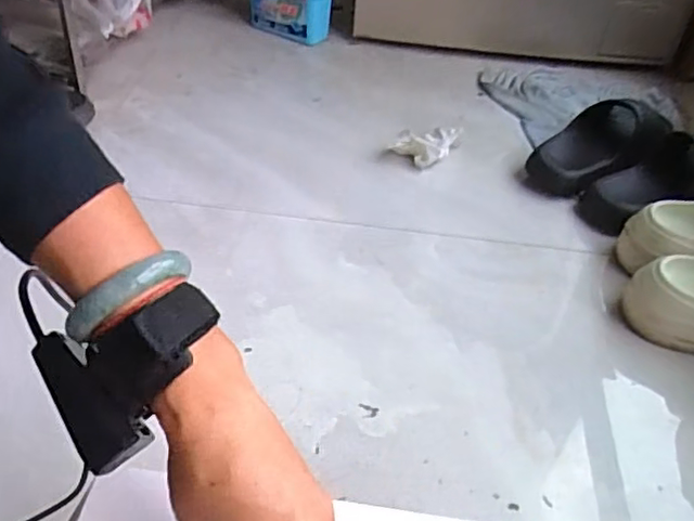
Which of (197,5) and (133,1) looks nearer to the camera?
(133,1)

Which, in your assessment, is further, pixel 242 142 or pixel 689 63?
pixel 689 63

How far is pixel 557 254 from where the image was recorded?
821 mm

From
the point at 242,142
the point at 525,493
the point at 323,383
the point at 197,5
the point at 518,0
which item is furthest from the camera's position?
the point at 197,5

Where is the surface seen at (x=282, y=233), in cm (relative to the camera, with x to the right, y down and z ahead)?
(-8.1, -3.4, 81.7)

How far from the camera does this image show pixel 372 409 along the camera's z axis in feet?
2.089

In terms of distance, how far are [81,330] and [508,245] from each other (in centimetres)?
63.0

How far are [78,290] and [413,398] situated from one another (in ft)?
1.399

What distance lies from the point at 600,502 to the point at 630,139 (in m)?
0.528

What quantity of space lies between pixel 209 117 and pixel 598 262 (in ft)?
1.987

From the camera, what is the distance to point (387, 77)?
1.140 m

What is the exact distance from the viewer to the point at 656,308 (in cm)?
70.4

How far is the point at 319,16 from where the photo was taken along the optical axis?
3.816 feet

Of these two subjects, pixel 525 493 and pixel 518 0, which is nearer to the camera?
pixel 525 493

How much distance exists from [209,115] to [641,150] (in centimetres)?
63.0

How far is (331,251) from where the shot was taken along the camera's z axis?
79.3 cm

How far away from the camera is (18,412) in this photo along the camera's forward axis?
0.598 m

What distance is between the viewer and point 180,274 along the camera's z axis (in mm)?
307

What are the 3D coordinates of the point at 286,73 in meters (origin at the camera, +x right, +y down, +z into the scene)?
(-0.104, -0.322, 1.120)

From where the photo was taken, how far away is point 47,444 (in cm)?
57.7

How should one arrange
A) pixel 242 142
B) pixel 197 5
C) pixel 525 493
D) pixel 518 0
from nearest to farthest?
pixel 525 493 → pixel 242 142 → pixel 518 0 → pixel 197 5

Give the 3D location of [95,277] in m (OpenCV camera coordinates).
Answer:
(-0.111, 0.008, 0.285)

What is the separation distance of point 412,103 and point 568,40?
0.305 metres
